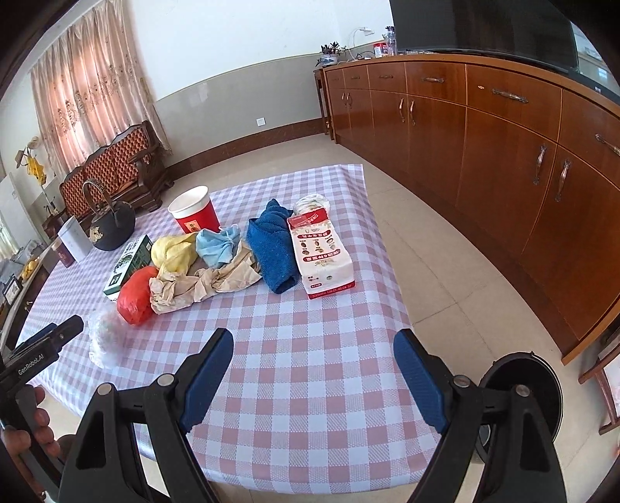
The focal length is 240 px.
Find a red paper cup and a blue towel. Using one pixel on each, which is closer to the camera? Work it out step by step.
Red paper cup: at (192, 210), depth ≈ 29.4 cm
Blue towel: at (270, 240), depth ≈ 25.9 cm
Compare the depths: 25.9 < 29.4
Closer to the camera: blue towel
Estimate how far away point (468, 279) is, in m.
0.741
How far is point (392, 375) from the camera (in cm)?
16.9
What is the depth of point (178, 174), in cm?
230.1
